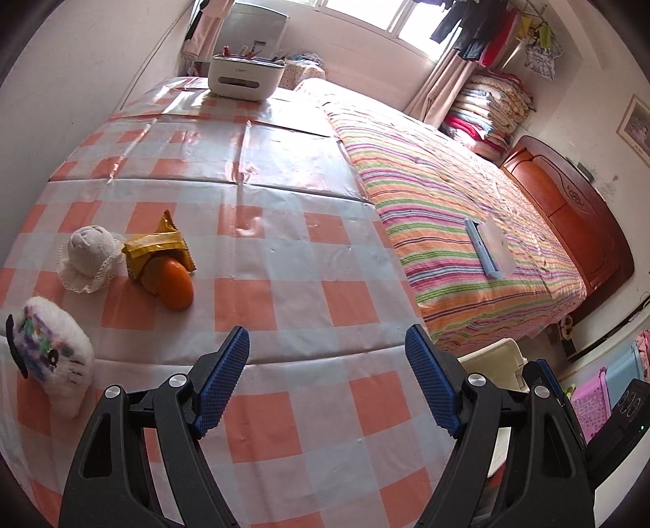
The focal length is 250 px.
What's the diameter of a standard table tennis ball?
A standard table tennis ball is 40 mm across.

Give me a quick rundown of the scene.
It's a bedroom seen from above a table with an orange-and-white checked cover, with a few small items on its left side and a white device at the far end. To the right is a bed with a striped cover and a dark wooden headboard. Folded bedding is stacked near the window, and clothes hang above it.

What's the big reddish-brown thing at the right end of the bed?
A wooden headboard

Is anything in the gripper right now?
No, the jaws are open and empty.

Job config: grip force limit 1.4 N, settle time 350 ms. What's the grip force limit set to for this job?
The grip force limit is 1.4 N.

So how far away from us is the orange-and-white checked plastic tablecloth seen at [284, 251] in this picture in mm? Number only.
280

Give the depth of the striped cover seen at [466, 202] relative to the camera. Answer in mm. Number only.
614

the crumpled yellow foil wrapper seen at [157, 248] further than 100 mm from cam
Answer yes or no.
Yes.

